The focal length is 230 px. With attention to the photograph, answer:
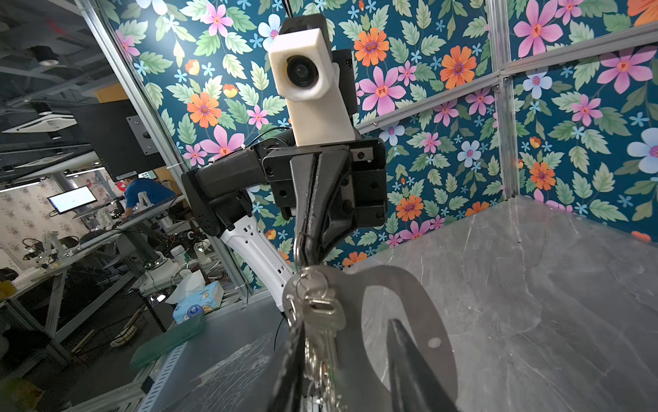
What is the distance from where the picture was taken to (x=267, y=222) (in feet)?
2.57

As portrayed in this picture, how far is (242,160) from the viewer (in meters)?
0.32

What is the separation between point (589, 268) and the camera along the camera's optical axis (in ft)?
1.61

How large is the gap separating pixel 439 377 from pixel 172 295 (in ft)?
2.88

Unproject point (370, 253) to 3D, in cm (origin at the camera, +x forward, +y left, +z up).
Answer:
(87.4, -9.8, -19.3)

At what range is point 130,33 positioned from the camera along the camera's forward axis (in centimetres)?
57.8

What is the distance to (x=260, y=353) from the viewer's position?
578mm

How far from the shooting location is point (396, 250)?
768mm

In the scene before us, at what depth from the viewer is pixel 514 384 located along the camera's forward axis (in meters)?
0.36

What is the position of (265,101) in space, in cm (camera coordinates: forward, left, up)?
(67.7, 23.3, 26.9)

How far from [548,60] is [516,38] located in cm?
13.5

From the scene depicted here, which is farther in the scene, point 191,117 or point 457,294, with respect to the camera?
point 191,117

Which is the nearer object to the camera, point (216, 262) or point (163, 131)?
point (163, 131)

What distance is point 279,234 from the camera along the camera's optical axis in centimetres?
80.0

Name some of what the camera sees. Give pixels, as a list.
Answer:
- small ring [313,282]
- keys [322,316]

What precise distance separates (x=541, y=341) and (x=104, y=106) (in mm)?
1169

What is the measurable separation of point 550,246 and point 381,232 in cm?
46.8

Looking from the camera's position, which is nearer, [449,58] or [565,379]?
[565,379]
